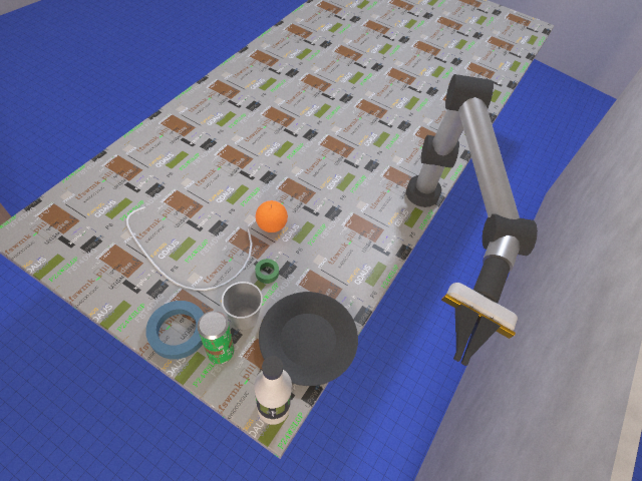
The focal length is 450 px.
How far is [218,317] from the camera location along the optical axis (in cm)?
79.1

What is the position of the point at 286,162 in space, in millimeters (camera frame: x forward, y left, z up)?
(1192, 91, 204)

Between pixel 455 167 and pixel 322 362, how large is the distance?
25.99 inches

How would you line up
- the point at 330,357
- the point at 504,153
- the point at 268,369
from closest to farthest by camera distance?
the point at 268,369, the point at 330,357, the point at 504,153

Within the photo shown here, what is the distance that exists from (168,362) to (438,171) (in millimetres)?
717

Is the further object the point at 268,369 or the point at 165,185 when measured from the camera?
the point at 165,185

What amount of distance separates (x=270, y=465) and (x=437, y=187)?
1.02 metres

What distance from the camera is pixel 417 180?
3.673 feet

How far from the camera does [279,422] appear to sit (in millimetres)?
822

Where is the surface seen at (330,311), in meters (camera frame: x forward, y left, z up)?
(0.949, -0.020, -0.148)

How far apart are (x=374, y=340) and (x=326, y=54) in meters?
1.03

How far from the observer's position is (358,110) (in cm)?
133.2

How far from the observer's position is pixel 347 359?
2.912 ft

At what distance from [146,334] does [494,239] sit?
26.12 inches

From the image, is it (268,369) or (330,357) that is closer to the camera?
(268,369)

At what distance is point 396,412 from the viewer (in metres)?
1.58

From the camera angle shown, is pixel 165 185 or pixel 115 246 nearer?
pixel 115 246

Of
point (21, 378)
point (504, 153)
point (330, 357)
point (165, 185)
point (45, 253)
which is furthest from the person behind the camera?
point (504, 153)

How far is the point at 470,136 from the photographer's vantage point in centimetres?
82.9

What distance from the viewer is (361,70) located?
1.44 m

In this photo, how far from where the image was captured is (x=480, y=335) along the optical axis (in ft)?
2.23

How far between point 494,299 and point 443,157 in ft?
1.35

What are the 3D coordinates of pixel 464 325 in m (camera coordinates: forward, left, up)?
(0.684, -0.217, -0.128)
